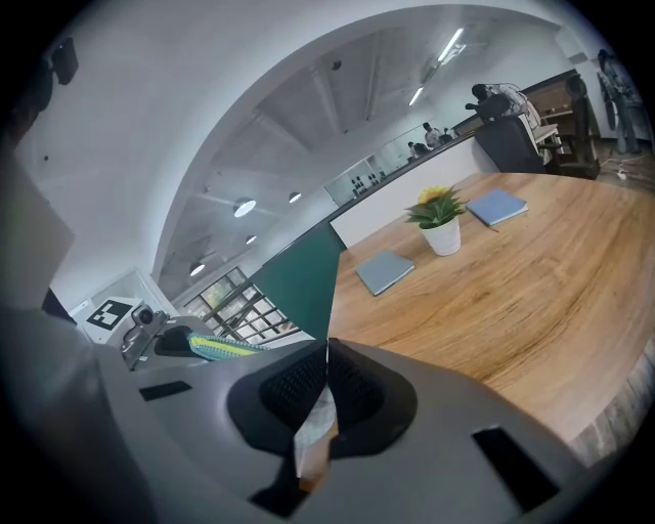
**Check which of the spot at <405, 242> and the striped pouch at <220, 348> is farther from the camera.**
The spot at <405, 242>

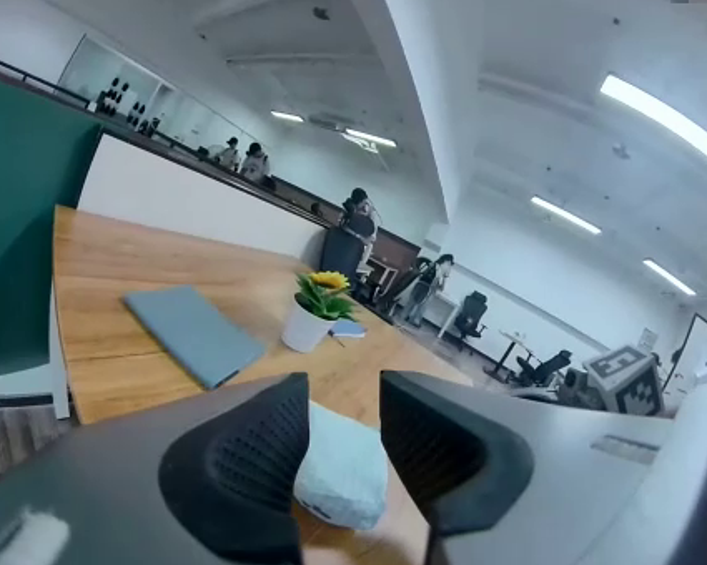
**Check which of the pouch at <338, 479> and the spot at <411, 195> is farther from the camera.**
The spot at <411, 195>

